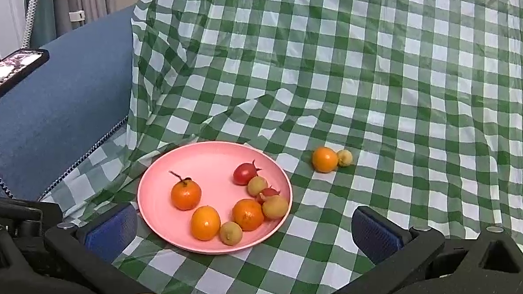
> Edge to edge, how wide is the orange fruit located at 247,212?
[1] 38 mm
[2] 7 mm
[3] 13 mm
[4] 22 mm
1
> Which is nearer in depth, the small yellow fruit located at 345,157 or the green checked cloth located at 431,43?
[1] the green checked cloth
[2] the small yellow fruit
2
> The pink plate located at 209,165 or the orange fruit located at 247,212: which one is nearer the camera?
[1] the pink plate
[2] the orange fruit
2
